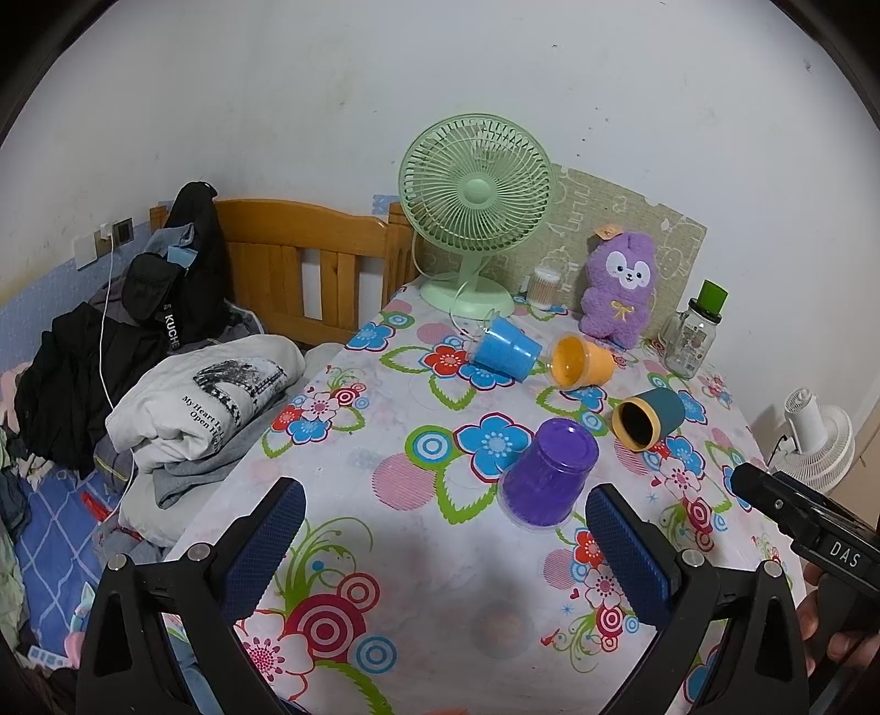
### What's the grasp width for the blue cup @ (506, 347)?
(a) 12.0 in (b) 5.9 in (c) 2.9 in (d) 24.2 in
c

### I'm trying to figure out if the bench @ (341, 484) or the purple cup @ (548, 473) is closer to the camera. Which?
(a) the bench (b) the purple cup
b

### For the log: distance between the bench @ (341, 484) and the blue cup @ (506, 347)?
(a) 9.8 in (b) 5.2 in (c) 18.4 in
a

